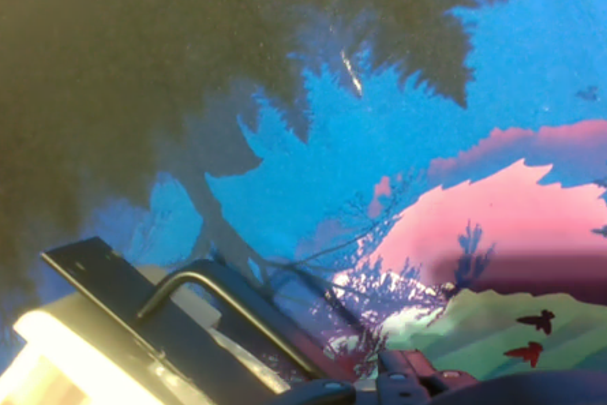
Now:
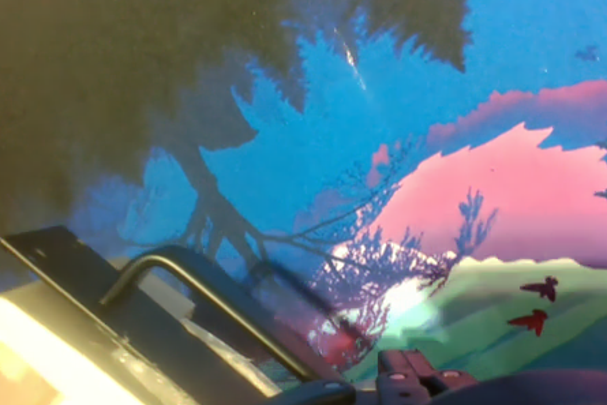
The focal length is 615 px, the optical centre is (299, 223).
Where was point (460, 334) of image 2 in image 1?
[457, 363]
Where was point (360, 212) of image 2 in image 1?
[361, 241]
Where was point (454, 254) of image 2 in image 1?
[453, 285]
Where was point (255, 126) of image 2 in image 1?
[260, 154]
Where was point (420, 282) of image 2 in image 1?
[419, 312]
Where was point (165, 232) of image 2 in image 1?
[170, 256]
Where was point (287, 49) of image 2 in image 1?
[292, 81]
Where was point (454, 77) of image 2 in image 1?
[456, 112]
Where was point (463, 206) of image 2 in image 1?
[462, 239]
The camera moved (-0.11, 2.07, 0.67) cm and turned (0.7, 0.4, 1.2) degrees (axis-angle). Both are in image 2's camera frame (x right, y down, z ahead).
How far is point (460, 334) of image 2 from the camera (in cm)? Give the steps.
Match in image 1: (457, 363)
Lens distortion: small
Corrected for the turn = (457, 363) rotated by (-0.7, -0.4, -1.2) degrees = (456, 367)
Disparity in y = 367 - 334 = 33 px
Pixels from centre = 367 - 223 = 144 px
Depth = (focal length * move down - pixels from centre * move ahead) / disparity = (615 * 2.07 - 144 * 0.67) / 33 = (1273.05 - 96.48) / 33 = 1176.57 / 33 = 35.7 cm
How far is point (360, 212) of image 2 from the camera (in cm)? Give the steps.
Match in image 1: (361, 241)
Lens distortion: small
Corrected for the turn = (361, 241) rotated by (-0.7, -0.4, -1.2) degrees = (357, 247)
Disparity in y = 247 - 212 = 35 px
Pixels from centre = 247 - 223 = 24 px
Depth = (focal length * move down - pixels from centre * move ahead) / disparity = (615 * 2.07 - 24 * 0.67) / 35 = (1273.05 - 16.08) / 35 = 1256.97 / 35 = 35.9 cm
